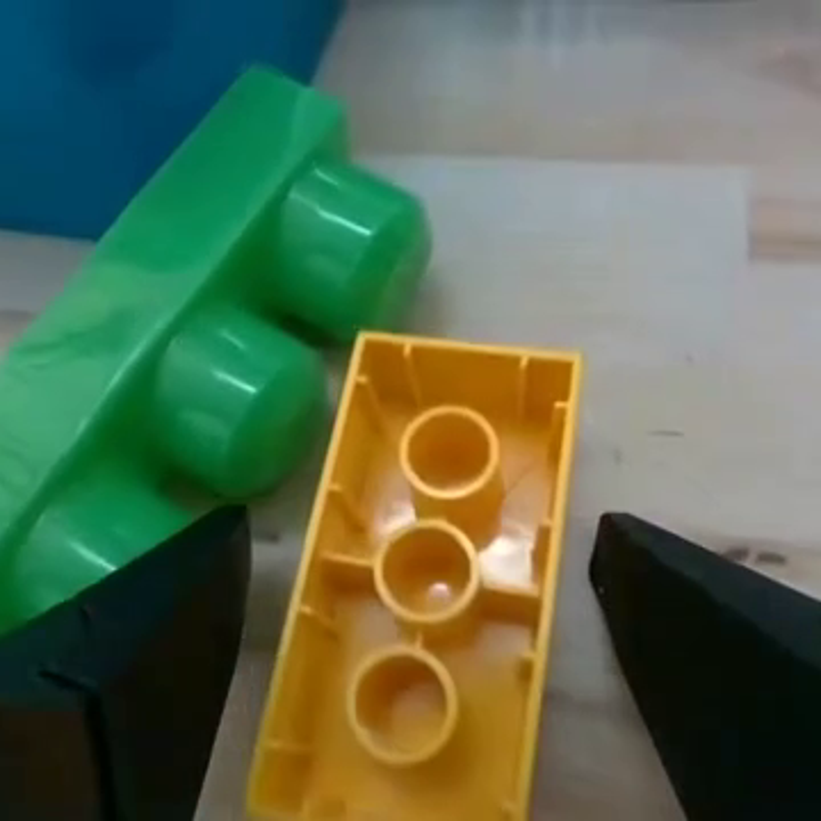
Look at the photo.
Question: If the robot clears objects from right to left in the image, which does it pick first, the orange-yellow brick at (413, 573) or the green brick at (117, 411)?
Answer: the orange-yellow brick

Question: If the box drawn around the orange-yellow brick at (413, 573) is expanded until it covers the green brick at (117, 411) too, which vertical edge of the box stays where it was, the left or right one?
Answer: right

